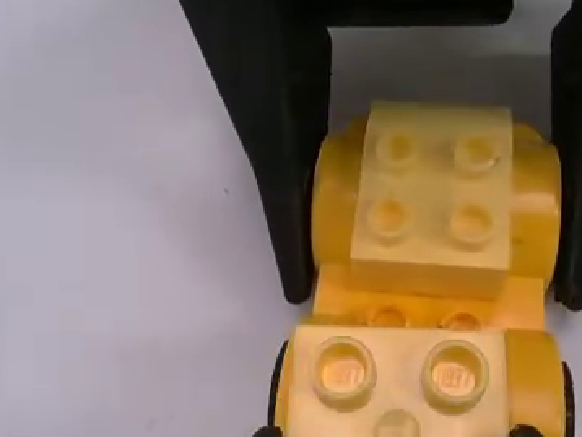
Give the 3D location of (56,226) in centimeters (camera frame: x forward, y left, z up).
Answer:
(19.1, 6.6, -0.2)

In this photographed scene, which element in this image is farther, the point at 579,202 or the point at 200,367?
the point at 200,367

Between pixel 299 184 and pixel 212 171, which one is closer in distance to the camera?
pixel 299 184

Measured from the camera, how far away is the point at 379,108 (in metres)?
0.141

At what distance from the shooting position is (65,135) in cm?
20.6

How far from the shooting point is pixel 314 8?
0.514 ft

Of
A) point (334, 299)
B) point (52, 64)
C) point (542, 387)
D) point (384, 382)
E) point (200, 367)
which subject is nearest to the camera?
point (384, 382)

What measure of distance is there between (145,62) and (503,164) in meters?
0.130

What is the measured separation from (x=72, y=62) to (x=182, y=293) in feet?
0.307

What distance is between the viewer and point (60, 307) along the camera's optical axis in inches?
7.04

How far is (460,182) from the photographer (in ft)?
0.418

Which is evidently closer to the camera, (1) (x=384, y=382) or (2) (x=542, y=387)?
(1) (x=384, y=382)

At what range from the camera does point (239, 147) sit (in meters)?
0.192

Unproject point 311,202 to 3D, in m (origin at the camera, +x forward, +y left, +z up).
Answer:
(0.148, -0.005, 0.004)

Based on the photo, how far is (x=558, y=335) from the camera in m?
0.149

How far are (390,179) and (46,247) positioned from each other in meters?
0.107

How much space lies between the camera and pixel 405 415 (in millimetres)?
88

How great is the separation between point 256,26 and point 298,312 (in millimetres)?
73

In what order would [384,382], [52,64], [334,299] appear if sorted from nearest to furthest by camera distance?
[384,382]
[334,299]
[52,64]

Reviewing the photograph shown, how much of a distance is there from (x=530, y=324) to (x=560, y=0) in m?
0.121

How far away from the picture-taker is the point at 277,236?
0.147 meters

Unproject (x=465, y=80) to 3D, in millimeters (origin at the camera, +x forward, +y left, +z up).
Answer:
(188, -53, 42)

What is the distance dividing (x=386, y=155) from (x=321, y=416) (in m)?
0.061
